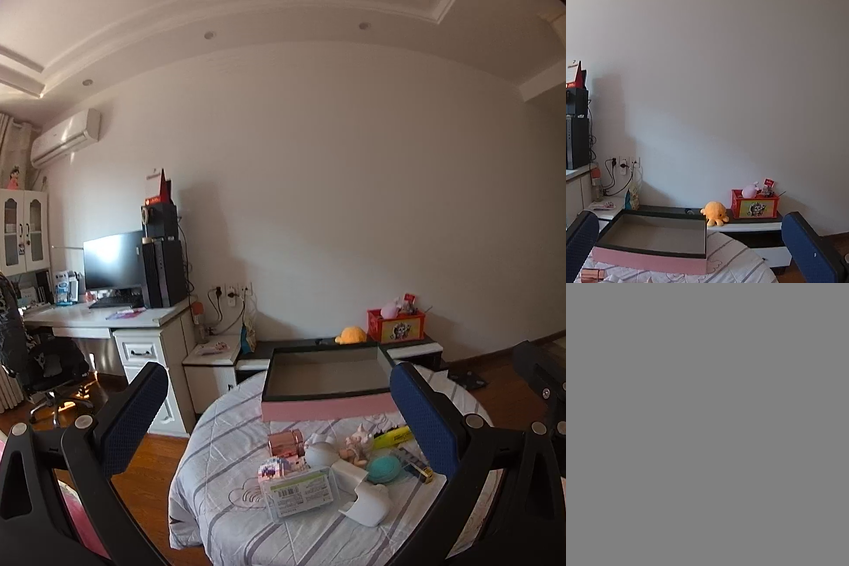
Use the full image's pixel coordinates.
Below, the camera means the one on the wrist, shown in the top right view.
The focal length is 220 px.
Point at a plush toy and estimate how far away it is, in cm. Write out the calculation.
Location: (715, 212)
Opposite edges: (709, 201), (721, 226)
Apparent size = sqrt((721 - 709)^2 + (226 - 201)^2) = 28 px
Real size ≈ 18.0 cm
Distance from the camera = focal length * real size / apparent size = 220 * 18.0 / 28 = 141.4 cm
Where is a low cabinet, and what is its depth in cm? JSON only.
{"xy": [750, 226], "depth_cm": 134.7}
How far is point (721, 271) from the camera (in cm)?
45.4
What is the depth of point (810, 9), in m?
1.496
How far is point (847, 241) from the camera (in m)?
1.613
